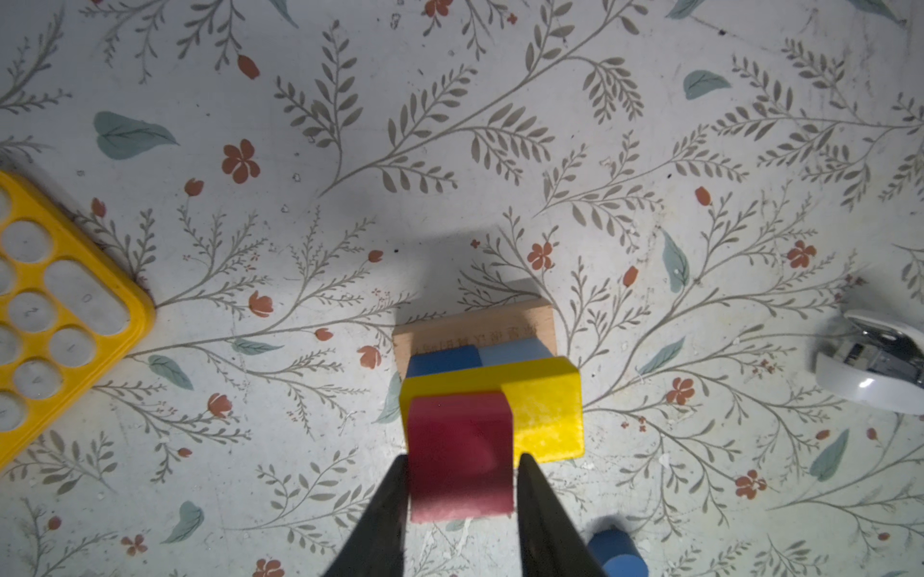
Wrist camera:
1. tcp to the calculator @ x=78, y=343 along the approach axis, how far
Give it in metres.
Approx. 0.056 m.
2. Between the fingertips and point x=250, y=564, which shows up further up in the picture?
The fingertips.
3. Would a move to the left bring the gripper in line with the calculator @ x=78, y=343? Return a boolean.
True
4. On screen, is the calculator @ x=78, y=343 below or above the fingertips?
Above.
